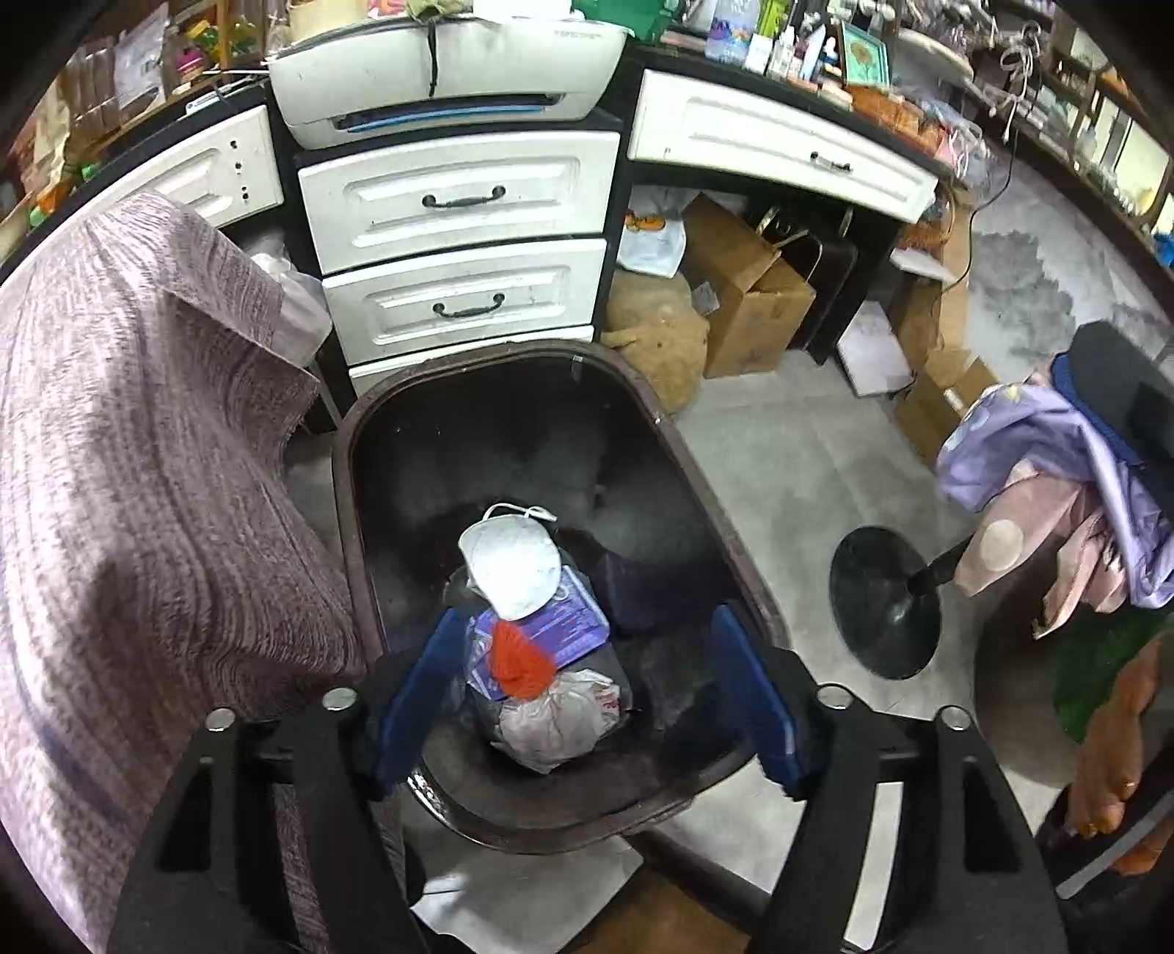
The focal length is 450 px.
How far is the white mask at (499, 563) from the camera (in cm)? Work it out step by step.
Physical size ≈ 9.9 cm
Endpoints: (468, 574), (556, 546)
Apparent size = √((556 − 468)² + (574 − 546)²) = 92 px
Distance from the camera = focal length × physical size / apparent size = 450 × 9.9 / 92 = 48.4 cm
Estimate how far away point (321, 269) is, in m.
0.494
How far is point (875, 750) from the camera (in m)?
0.057
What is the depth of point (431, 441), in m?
0.334
